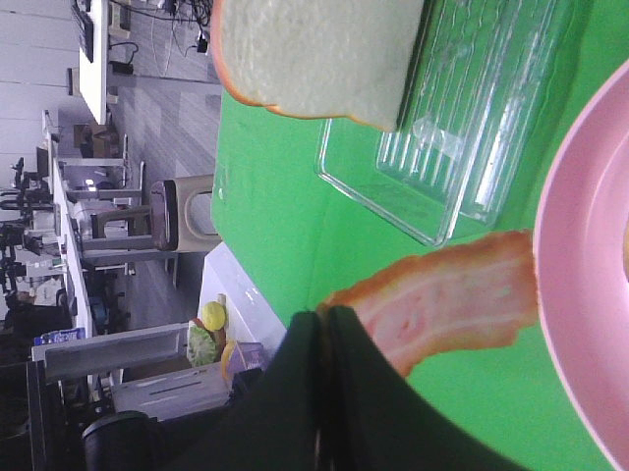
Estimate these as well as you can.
is the point at <331, 136> nearer to camera compared to the point at <131, 103>
(Y/N)

Y

Distance from camera: which is greater, the point at <348, 404> or the point at <6, 290>?

point at <6, 290>

Who's farther from the camera here, the point at <119, 97> or the point at <517, 363>?

point at <119, 97>

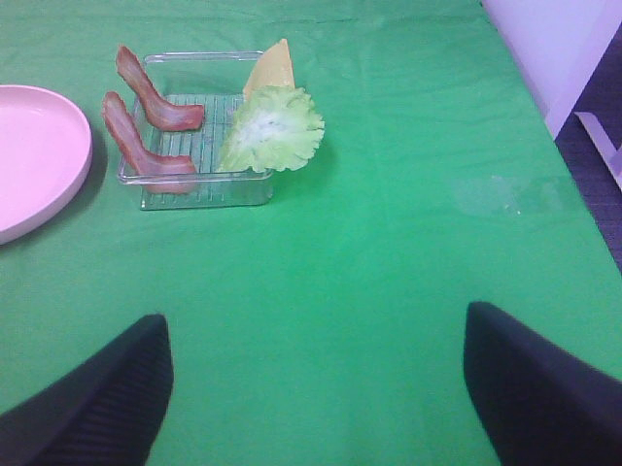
is the point at <326, 27> nearer to camera compared to the point at <34, 122>
(Y/N)

N

Distance from camera: which is greater, the point at <207, 109> or the point at <413, 400>?

point at <207, 109>

Who's farther from the camera here, the point at <110, 388> or the point at <36, 78>?

point at <36, 78>

